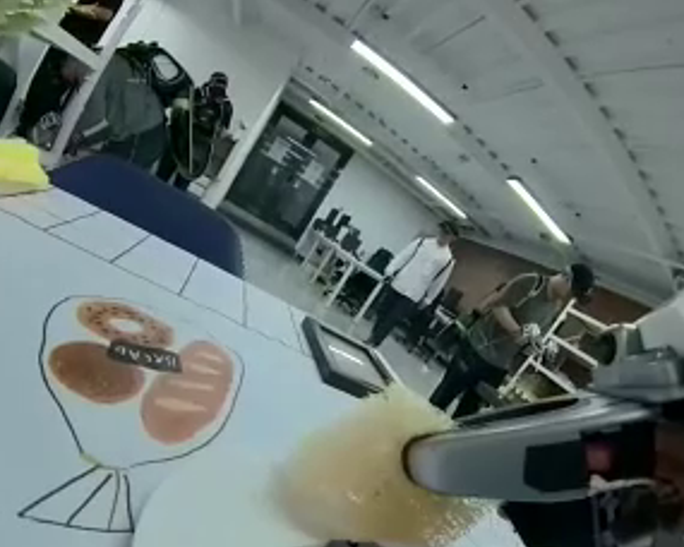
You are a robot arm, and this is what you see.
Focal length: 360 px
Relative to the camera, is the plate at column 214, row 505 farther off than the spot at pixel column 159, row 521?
Yep.
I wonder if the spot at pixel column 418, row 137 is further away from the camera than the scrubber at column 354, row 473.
Yep.
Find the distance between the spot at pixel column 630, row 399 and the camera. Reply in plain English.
Close to 0.12 m.
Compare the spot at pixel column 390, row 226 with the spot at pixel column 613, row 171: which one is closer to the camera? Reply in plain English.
The spot at pixel column 613, row 171 is in front.
